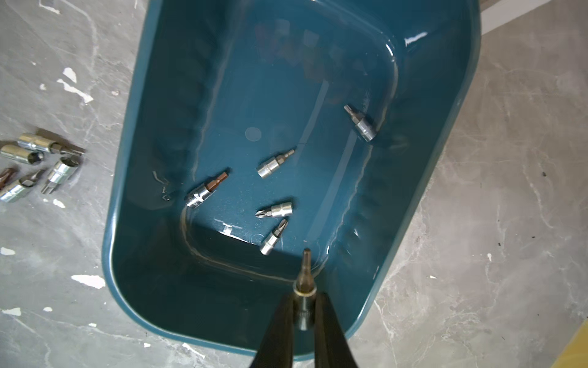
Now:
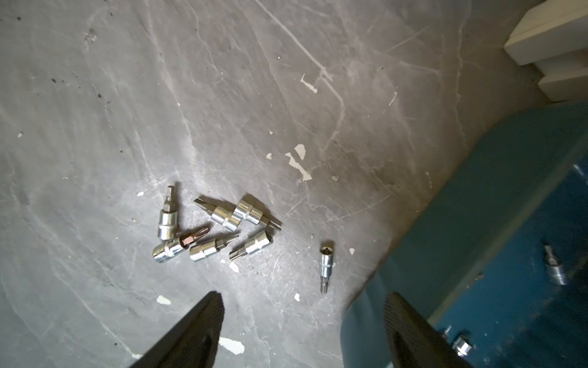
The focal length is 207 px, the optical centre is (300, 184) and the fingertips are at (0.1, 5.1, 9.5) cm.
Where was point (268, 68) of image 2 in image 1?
out of view
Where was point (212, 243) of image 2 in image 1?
[16, 181]
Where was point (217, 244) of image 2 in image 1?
[23, 182]
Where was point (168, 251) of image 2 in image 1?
out of view
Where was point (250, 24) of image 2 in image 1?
out of view
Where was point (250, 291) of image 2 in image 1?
[84, 223]
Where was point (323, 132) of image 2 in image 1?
[84, 50]
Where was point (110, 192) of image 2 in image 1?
out of view
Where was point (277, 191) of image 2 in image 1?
[66, 119]
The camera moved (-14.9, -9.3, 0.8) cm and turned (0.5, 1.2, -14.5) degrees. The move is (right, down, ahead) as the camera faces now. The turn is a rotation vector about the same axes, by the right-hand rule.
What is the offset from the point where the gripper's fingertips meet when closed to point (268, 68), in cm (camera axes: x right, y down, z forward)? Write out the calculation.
Match in image 1: out of view, so can't triangulate
Depth ≈ 13.0 cm
Right of the camera ≈ -2.0 cm
Down from the camera ≈ -6.8 cm
Offset = (right, down, depth) − fingertips = (-2.0, -6.8, 13.0) − (0.1, 5.1, 9.5) = (-2.1, -11.9, 3.5) cm
Would the fingertips close on that exact spot? no
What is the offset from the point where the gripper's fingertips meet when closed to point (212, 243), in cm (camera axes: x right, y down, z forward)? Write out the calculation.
Match in image 1: (16, 181)
Lens distortion: small
Without the rotation = (16, 181) rotated by (-0.5, -1.2, 14.5) degrees = (14, 109)
Disparity in x = 14 − 212 = -198 px
Pixels from centre = 14 − 300 = -286 px
Depth = (focal length × move right − pixels from centre × move ahead) ÷ disparity = (207 × (-14.9) − (-286) × 0.8) ÷ (-198) = (-3084.3 − (-228.8)) ÷ (-198) = -2855.5 ÷ (-198) = 14.4 cm
Right of the camera ≈ -6.1 cm
Down from the camera ≈ 3.8 cm
Offset = (right, down, depth) − fingertips = (-6.1, 3.8, 14.4) − (0.1, 5.1, 9.5) = (-6.2, -1.3, 4.9) cm
Would the fingertips close on that exact spot? no
